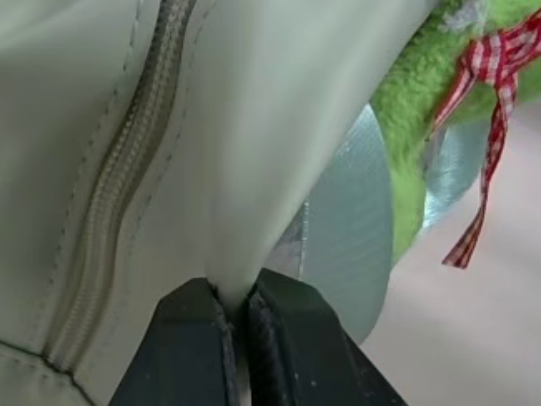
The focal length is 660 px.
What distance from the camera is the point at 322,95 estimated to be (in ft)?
0.327

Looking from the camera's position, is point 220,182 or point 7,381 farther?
point 7,381

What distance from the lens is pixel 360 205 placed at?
12.3 cm

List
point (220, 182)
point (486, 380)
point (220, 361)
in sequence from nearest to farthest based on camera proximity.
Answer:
1. point (220, 361)
2. point (220, 182)
3. point (486, 380)

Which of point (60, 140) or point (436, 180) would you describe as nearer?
point (60, 140)

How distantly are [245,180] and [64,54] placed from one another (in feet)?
0.129

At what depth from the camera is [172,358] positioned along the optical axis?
70 mm

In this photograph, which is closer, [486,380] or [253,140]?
[253,140]

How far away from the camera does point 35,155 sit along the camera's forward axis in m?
0.113

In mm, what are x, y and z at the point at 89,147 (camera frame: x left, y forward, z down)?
(31, 112, -10)

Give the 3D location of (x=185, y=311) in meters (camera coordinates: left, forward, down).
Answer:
(0.010, 0.079, 0.013)

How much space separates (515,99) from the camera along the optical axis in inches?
5.79

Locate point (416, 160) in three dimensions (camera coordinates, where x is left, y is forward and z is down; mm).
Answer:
(-30, 145, -9)

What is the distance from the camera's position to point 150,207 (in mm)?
111

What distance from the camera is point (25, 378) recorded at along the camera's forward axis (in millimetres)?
129

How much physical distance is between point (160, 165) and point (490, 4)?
0.232 ft

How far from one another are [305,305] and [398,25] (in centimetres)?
5.3

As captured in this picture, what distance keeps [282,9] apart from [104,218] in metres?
0.046

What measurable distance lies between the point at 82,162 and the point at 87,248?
0.017 metres

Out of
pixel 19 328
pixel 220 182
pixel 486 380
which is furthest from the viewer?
pixel 486 380

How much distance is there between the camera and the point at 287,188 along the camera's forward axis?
0.094 meters

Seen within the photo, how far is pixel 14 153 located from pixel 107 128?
1.8 centimetres

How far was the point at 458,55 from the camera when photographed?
0.443 ft
